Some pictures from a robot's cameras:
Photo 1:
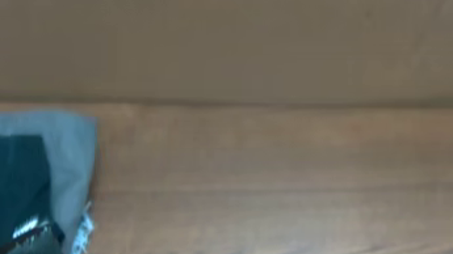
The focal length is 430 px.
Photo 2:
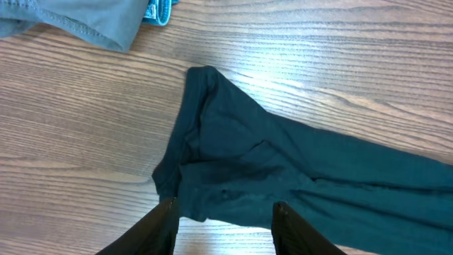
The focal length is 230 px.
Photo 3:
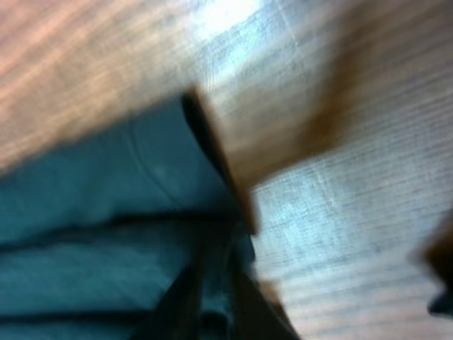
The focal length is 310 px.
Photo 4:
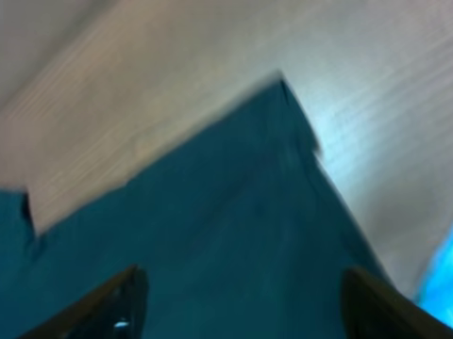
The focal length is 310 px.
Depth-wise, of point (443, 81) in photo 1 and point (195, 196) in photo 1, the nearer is point (195, 196) in photo 1.
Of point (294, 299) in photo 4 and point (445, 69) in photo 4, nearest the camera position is point (445, 69) in photo 4.
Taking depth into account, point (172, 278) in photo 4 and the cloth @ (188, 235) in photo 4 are 0.05 m apart.
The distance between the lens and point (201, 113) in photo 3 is 0.10 m.
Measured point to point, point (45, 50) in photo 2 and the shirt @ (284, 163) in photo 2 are 0.33 m apart.
